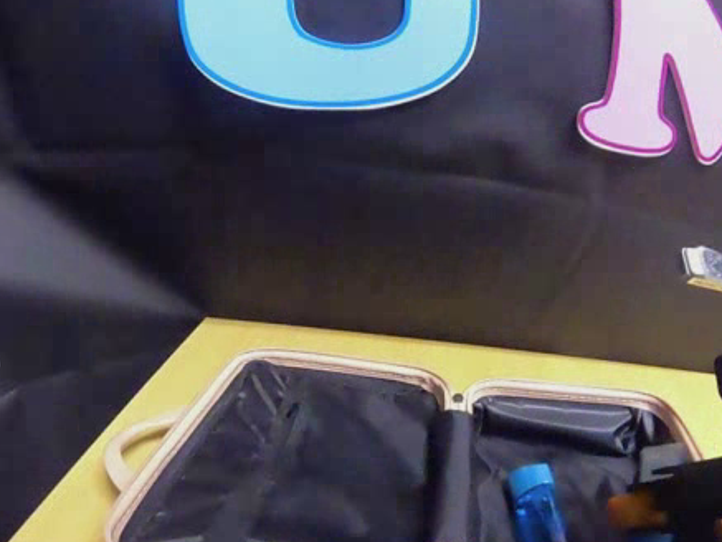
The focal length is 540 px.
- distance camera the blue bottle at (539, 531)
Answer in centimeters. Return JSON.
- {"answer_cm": 35.5}
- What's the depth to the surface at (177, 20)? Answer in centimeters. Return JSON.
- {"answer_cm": 45.4}
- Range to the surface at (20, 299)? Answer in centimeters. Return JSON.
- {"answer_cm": 56.0}
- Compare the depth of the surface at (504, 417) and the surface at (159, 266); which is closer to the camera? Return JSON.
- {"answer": "surface at (504, 417)"}
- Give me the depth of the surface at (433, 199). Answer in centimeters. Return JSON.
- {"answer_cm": 55.0}
